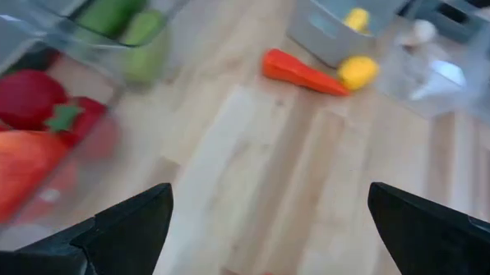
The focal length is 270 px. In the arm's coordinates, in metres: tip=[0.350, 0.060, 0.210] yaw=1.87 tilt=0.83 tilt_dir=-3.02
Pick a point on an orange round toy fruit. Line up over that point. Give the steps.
Orange round toy fruit: pixel (22, 154)
Where the gripper would land: (219, 252)
Gap right in the picture ≈ -0.167 m
Gap up in the picture ≈ 0.056 m
Picture right, in the arm's axes = (cos(yaw), sin(yaw)) = (cos(1.87), sin(1.87)) = (-0.295, 0.956)
Picture up, in the arm's axes = (-sin(yaw), cos(yaw)) = (-0.956, -0.295)
Move = gap right × picture right + gap up × picture up = -0.167 × (-0.295, 0.956) + 0.056 × (-0.956, -0.295) = (-0.004, -0.176) m
Goal = tip + move = (0.350, 0.060) + (-0.004, -0.176) = (0.346, -0.116) m
Distance to move = √((-0.004)² + (-0.176)²) = 0.176 m
Lined up before moving (within 0.02 m)? 0.176 ≥ 0.02, so no
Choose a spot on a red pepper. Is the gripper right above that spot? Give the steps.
Red pepper: pixel (283, 68)
Where the gripper would land: (219, 252)
Gap right in the picture ≈ 0.075 m
Gap up in the picture ≈ 0.245 m
Picture right, in the arm's axes = (cos(yaw), sin(yaw)) = (cos(1.87), sin(1.87)) = (-0.295, 0.956)
Picture up, in the arm's axes = (-sin(yaw), cos(yaw)) = (-0.956, -0.295)
Move = gap right × picture right + gap up × picture up = 0.075 × (-0.295, 0.956) + 0.245 × (-0.956, -0.295) = (-0.256, -0.001) m
Goal = tip + move = (0.350, 0.060) + (-0.256, -0.001) = (0.094, 0.059) m
Distance to move = √((-0.256)² + (-0.001)²) = 0.256 m
Lined up (within 0.02 m)? 0.256 ≥ 0.02, so no
